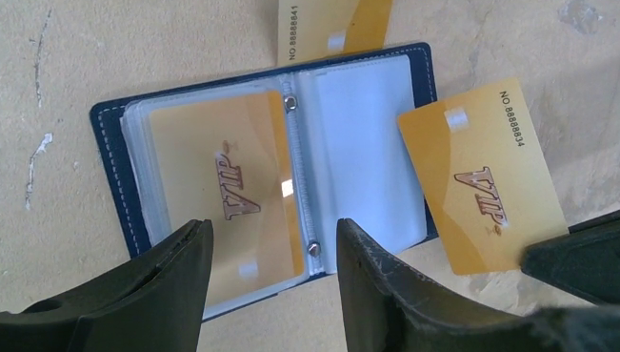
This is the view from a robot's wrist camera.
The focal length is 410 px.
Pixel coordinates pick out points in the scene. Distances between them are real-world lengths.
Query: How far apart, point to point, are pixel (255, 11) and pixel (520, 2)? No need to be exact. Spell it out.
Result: fifteen centimetres
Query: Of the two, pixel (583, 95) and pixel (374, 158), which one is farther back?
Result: pixel (583, 95)
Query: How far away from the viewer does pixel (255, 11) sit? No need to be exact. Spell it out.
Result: seventeen centimetres
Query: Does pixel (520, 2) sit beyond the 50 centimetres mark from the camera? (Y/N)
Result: N
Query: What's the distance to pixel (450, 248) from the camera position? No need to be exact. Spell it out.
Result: twenty centimetres
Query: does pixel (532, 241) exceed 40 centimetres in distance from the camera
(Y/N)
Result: N
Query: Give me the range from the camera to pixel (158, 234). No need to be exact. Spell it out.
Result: sixteen centimetres
